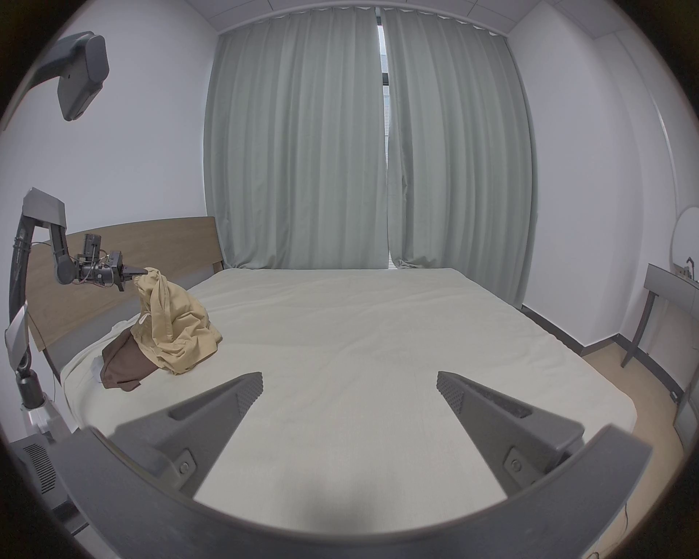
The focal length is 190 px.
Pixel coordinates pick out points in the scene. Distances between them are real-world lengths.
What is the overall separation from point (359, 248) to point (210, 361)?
121.7 cm

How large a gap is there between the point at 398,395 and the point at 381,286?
2.382ft

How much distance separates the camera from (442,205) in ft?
4.19

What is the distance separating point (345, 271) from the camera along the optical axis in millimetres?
1391

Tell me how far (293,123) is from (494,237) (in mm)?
1829

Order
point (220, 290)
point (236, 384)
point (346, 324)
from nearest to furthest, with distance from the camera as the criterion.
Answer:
point (236, 384)
point (346, 324)
point (220, 290)

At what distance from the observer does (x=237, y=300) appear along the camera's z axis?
0.89 metres

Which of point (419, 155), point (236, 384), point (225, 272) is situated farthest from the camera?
point (225, 272)

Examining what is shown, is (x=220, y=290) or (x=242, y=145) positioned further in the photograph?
(x=242, y=145)

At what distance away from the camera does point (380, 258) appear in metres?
1.46

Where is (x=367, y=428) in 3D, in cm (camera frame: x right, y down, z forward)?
(3.5, 28.4, 30.4)

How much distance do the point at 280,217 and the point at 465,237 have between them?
1.49 metres

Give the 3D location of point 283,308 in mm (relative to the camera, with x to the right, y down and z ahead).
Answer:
(-289, 127, 805)

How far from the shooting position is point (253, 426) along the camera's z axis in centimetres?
29.7

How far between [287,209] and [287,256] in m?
0.38

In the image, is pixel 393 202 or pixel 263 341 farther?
pixel 393 202

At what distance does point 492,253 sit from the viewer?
134.3cm

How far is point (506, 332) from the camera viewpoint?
565 millimetres

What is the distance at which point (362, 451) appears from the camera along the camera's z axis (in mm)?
258

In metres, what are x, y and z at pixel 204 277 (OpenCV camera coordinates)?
(-1.154, -0.018, 1.284)

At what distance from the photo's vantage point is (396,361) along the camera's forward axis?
484mm

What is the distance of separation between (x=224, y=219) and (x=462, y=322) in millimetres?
1811

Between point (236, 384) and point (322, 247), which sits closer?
point (236, 384)
